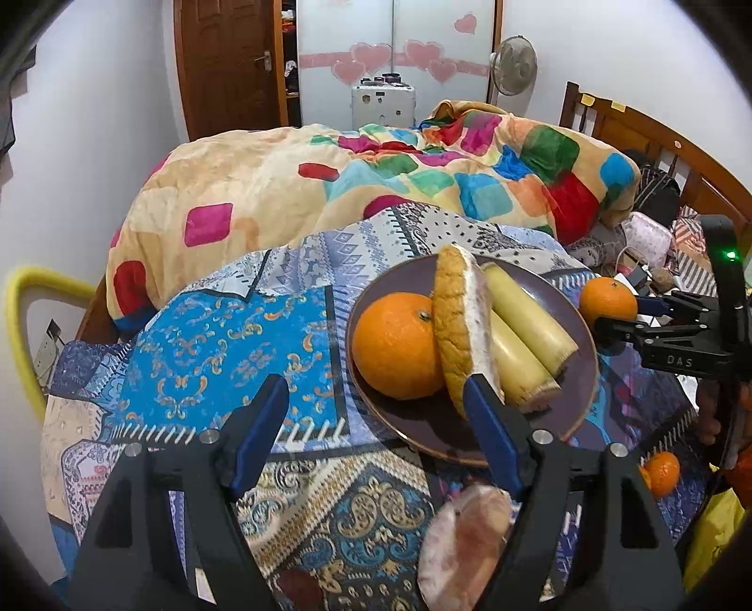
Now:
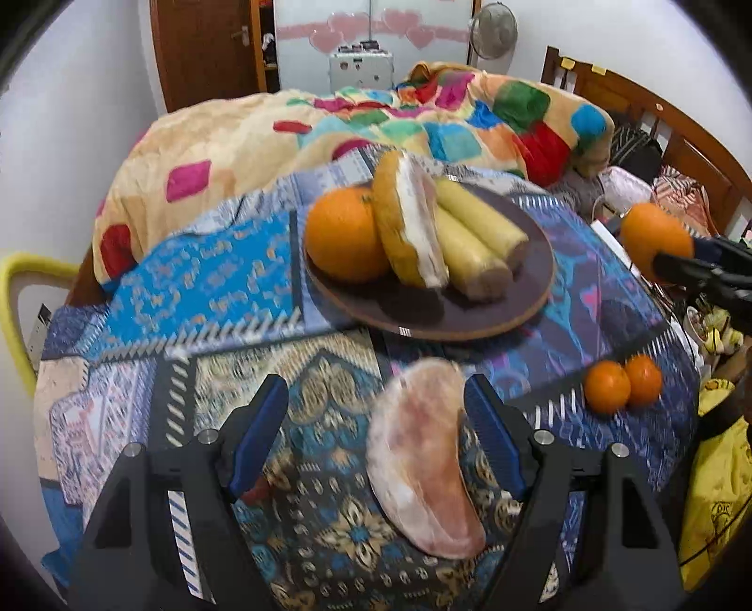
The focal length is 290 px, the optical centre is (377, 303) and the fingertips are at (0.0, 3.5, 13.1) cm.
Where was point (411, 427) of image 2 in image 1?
[462, 550]
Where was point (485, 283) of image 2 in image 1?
[536, 402]
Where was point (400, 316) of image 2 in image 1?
[450, 437]
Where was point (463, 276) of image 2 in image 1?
[516, 397]
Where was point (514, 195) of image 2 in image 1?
[554, 274]
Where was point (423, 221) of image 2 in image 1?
[488, 353]
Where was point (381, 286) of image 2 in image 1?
[430, 400]
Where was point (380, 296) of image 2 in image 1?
[430, 413]
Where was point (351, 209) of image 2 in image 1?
[410, 332]
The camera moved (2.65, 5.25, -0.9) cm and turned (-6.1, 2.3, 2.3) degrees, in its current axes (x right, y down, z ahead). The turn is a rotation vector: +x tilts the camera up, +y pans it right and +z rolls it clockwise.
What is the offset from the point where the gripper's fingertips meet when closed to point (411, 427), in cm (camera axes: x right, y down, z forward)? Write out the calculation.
In image 1: (462, 550)
Lens distortion: too large to triangulate
Depth by eye ≈ 11.8 cm
Right of the camera ≈ 1.5 cm
Down from the camera ≈ 5.4 cm
Offset = (right, down, depth) - fingertips = (1.5, 5.4, 11.8) - (0.0, 3.5, 13.1) = (1.5, 1.9, -1.3) cm
Between the fingers? maybe
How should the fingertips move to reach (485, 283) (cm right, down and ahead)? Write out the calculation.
In image 1: (536, 402)
Lens distortion: too large to triangulate
Depth by eye ≈ 16.7 cm
Right of the camera ≈ 6.6 cm
Down from the camera ≈ -1.2 cm
Offset = (right, down, depth) - fingertips = (6.6, -1.2, 16.7) - (0.0, 3.5, 13.1) = (6.6, -4.7, 3.6) cm
Between the fingers? no
